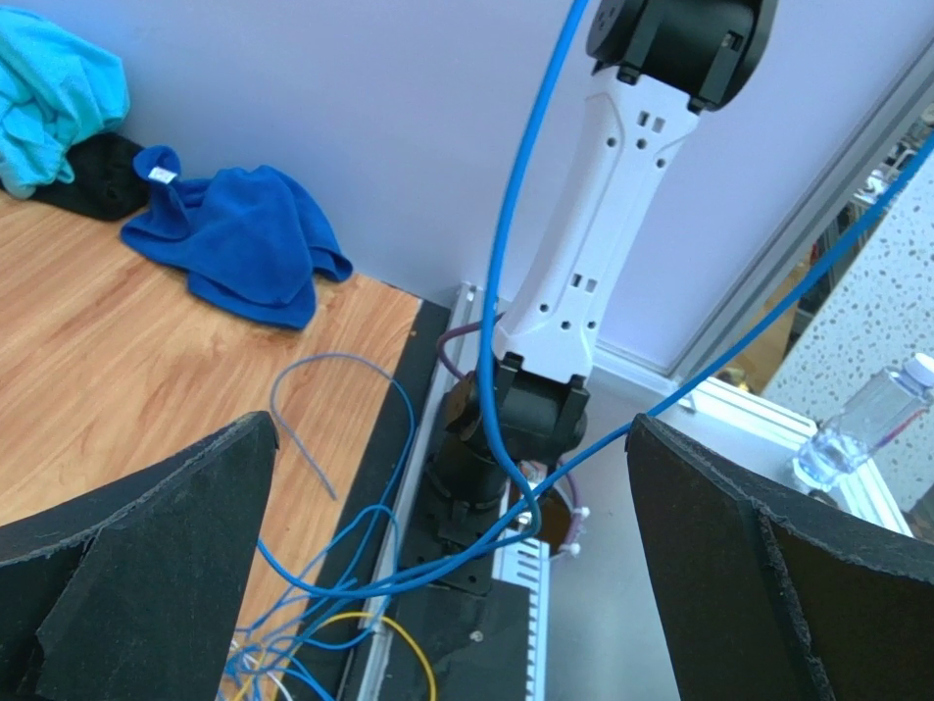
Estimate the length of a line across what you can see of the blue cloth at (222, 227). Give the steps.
Real size ~ 20.4 cm
Edge pixels: (151, 197), (344, 279)
Size in the image = sqrt((344 - 151)**2 + (279 - 197)**2) = 210 px
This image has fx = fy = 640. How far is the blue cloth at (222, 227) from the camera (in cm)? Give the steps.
Depth = focal length * real size / size in the image = 640 * 20.4 / 210 = 62.2 cm
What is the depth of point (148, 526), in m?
0.087
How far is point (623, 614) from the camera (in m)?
0.495
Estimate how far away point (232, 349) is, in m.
0.555
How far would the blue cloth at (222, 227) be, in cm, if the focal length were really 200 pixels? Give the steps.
Depth = focal length * real size / size in the image = 200 * 20.4 / 210 = 19.4 cm
